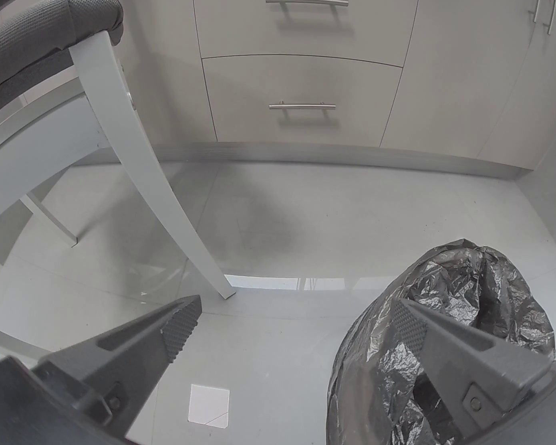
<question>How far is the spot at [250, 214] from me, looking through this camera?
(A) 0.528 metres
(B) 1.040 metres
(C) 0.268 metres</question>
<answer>(A) 0.528 metres</answer>
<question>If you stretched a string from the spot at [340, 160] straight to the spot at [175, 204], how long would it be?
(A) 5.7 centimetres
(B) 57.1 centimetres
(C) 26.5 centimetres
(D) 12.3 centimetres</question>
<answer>(B) 57.1 centimetres</answer>
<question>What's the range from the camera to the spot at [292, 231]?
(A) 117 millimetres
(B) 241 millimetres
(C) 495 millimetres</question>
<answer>(C) 495 millimetres</answer>
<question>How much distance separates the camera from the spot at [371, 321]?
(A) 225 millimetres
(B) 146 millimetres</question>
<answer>(B) 146 millimetres</answer>
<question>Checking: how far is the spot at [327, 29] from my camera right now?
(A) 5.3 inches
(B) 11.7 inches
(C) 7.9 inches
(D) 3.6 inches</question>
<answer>(B) 11.7 inches</answer>
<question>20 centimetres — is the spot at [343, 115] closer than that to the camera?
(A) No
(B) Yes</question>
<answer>(A) No</answer>
